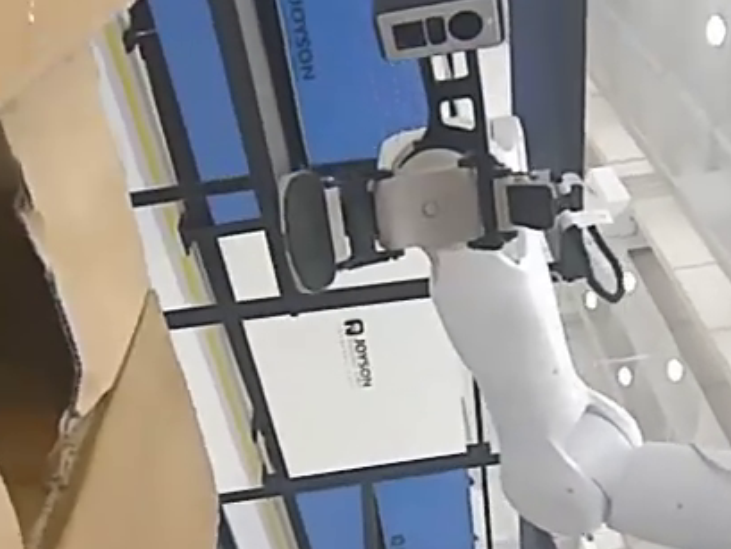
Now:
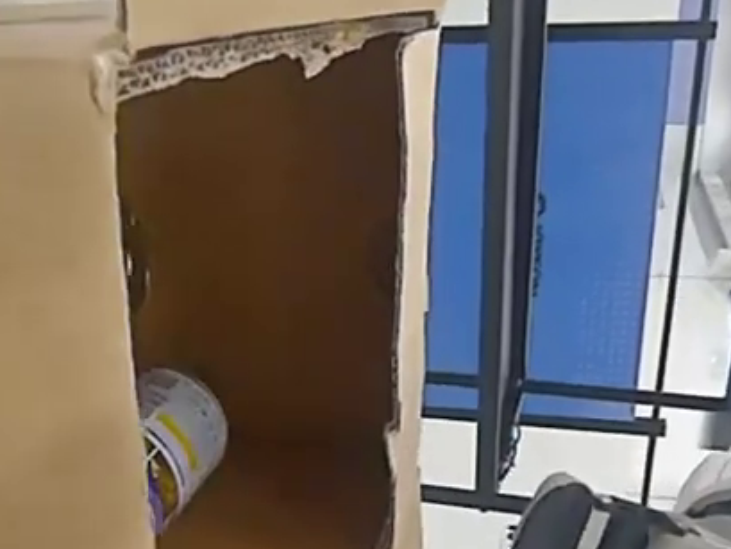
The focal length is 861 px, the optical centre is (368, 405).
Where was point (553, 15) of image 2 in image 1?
out of view
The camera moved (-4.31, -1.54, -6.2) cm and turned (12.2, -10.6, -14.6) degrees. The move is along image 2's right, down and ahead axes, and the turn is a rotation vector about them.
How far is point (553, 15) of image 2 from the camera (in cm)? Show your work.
Same point in image 1: out of view, so can't triangulate
Depth by eye ≈ 277.6 cm
